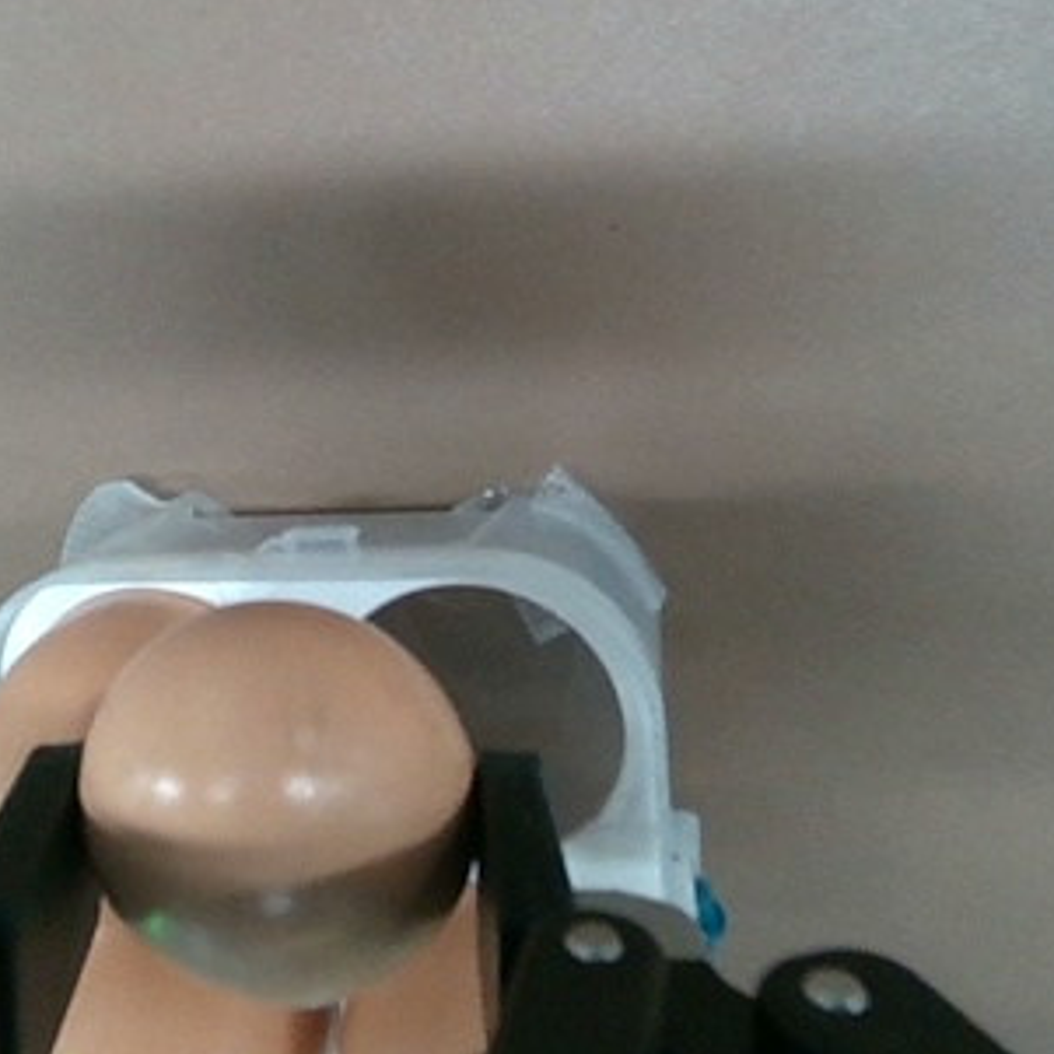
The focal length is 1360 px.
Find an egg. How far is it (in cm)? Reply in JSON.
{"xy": [278, 765], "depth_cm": 13.0}
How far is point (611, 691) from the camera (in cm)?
18.5
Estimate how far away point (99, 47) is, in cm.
21.4
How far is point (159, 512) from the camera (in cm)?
22.4
